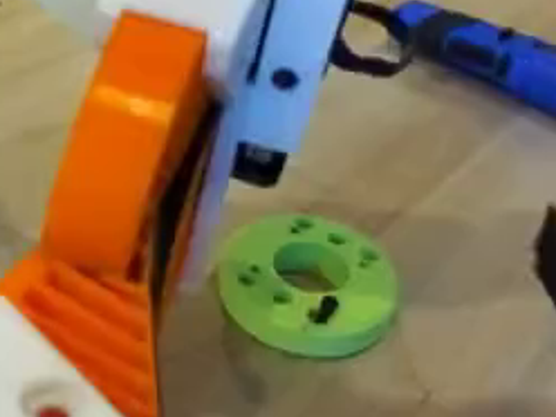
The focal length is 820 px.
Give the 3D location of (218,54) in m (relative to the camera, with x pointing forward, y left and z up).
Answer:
(0.176, 0.013, 0.033)

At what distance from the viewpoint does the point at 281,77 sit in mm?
243

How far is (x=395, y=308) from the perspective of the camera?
43.2 cm

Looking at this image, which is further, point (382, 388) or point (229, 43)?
point (382, 388)

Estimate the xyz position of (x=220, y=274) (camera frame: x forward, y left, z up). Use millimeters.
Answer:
(401, 29, -33)

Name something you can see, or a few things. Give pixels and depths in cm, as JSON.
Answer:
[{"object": "holder", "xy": [364, 290], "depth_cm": 40.9}, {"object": "screwdriver", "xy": [525, 59], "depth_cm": 60.9}]

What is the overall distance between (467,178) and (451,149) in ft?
0.11

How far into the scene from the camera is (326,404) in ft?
1.22

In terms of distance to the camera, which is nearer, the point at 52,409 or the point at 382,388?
the point at 52,409

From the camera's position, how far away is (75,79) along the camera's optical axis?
562 millimetres

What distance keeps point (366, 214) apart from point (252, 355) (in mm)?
140

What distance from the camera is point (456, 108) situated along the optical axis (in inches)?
24.14

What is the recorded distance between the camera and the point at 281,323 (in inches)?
15.02

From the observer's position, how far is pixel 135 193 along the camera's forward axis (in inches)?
5.32

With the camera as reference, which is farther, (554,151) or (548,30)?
(548,30)

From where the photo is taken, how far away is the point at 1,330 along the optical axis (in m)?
0.12

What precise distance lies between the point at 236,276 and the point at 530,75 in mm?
312
